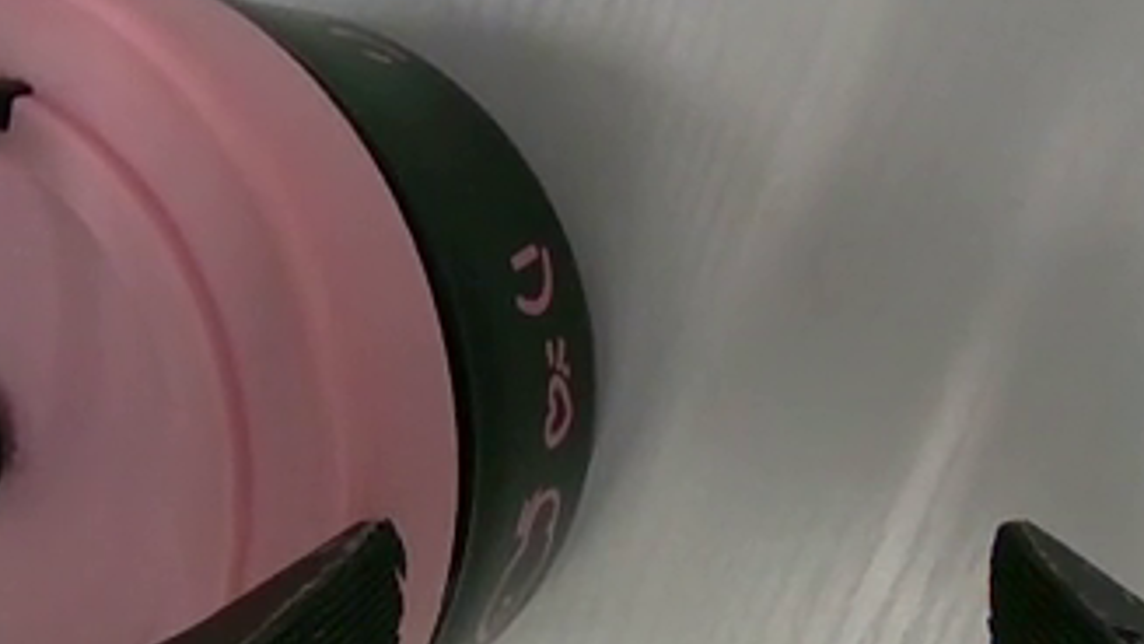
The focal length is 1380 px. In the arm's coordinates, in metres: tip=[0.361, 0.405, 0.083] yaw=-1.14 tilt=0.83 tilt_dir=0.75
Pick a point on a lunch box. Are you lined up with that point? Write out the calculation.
Lunch box: pixel (495, 379)
Going straight down, the gripper lands at: (829, 450)
Error right in the image ≈ -0.034 m
Error up in the image ≈ 0.014 m
Image right, in the arm's axes = (cos(yaw), sin(yaw)) = (cos(-1.14), sin(-1.14)) = (0.418, -0.909)
Image up, in the arm's axes = (-sin(yaw), cos(yaw)) = (0.909, 0.418)
Move = error right × image right + error up × image up = -0.034 × (0.418, -0.909) + 0.014 × (0.909, 0.418) = (-0.001, 0.037) m
Goal = tip + move = (0.361, 0.405) + (-0.001, 0.037) = (0.360, 0.442) m
Distance to move = √((-0.001)² + 0.037²) = 0.037 m
Lined up (within 0.02 m)? 0.037 ≥ 0.02, so no
